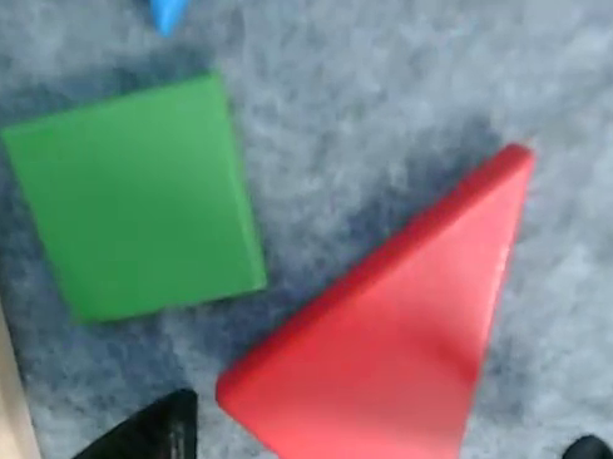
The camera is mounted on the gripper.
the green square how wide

Somewhere near 1.4 in.

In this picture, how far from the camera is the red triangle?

That's 4.2 in.

